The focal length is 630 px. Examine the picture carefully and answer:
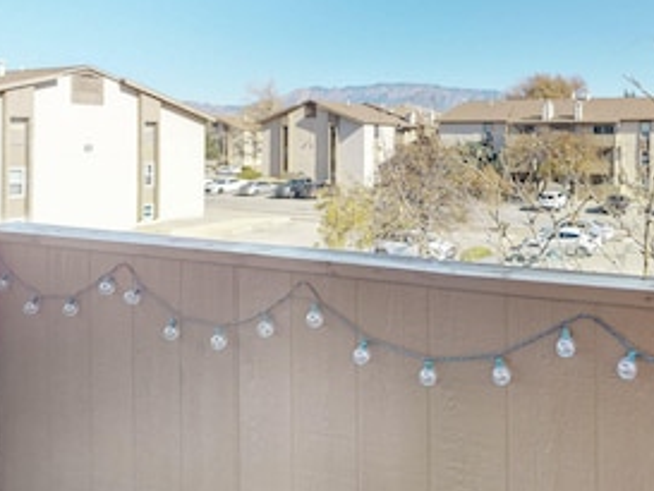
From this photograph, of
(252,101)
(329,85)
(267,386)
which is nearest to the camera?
(267,386)

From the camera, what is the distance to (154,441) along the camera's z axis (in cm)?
170

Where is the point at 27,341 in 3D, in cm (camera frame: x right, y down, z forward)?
(-74, 22, 195)

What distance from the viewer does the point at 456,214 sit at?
5.41 m

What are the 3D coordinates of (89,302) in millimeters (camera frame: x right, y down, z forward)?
(-547, 118, 1784)

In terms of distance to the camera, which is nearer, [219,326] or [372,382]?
[372,382]

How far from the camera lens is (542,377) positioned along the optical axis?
1.08 metres

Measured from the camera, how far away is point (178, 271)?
159 centimetres

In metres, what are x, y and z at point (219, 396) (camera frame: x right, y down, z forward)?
(-0.21, 0.31, 1.56)

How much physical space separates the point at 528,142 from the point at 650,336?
571 cm

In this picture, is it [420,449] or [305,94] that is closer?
[420,449]

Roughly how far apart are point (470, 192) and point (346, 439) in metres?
4.31

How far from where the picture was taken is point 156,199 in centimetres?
781

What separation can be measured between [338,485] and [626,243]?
3115mm

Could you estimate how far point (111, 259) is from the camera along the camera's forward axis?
5.64 feet

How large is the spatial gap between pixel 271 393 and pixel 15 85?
834 cm

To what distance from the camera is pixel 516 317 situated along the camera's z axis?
110 cm

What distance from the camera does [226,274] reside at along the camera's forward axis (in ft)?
4.95

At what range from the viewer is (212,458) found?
1593 mm

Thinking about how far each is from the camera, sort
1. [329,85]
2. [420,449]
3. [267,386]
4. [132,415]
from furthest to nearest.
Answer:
[329,85], [132,415], [267,386], [420,449]

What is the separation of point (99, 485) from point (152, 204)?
6.19 meters

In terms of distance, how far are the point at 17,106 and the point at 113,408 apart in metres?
8.04
